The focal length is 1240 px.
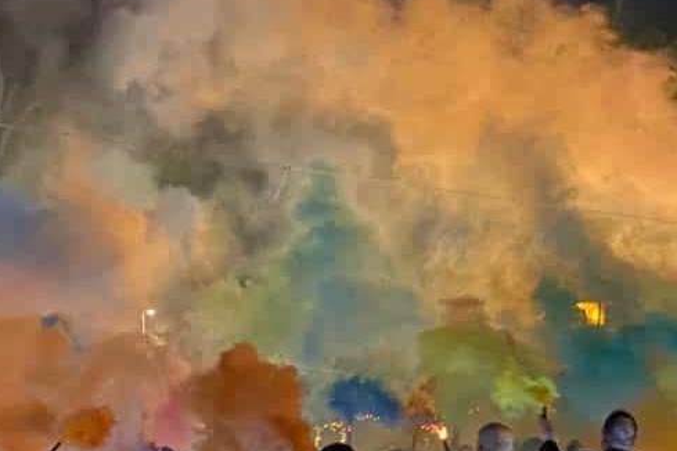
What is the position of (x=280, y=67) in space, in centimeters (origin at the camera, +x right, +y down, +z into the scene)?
(-32, -89, 716)

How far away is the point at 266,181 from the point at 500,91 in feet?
4.78

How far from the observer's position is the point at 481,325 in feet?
24.2

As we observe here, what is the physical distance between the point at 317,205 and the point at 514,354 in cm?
147

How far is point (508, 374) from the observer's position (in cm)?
735

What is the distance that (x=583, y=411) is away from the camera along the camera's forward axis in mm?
7283

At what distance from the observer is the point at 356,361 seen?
24.2ft

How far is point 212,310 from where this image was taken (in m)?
7.18

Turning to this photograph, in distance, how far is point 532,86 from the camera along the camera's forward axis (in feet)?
23.6

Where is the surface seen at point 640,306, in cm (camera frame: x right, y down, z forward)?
(179, 48, 725)

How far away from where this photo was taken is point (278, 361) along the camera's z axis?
716 centimetres

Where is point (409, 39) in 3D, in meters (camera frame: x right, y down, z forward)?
(0.41, -1.07, 7.21)

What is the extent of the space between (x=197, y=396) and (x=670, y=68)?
3.26 m

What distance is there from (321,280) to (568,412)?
5.51ft

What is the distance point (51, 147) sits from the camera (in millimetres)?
7021

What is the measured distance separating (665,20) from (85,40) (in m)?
3.28

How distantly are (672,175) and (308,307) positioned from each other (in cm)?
227

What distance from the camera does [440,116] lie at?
7.26 meters
